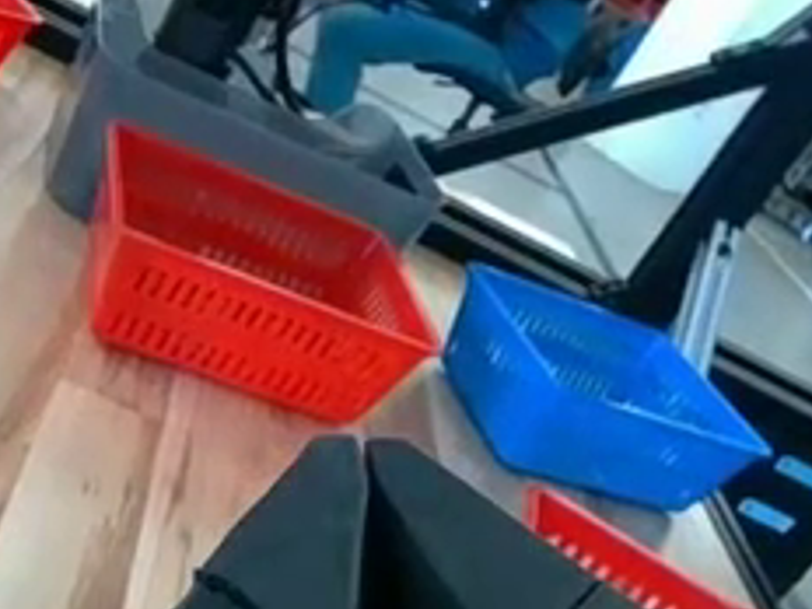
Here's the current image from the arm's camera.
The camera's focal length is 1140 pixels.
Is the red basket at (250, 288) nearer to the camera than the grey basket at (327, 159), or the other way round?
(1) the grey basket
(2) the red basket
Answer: (2) the red basket
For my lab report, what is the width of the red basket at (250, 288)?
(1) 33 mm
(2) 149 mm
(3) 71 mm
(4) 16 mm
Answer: (2) 149 mm
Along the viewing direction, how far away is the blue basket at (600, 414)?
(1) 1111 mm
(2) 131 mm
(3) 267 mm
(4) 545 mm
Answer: (4) 545 mm
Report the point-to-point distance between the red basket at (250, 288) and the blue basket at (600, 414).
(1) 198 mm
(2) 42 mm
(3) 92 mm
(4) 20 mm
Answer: (1) 198 mm
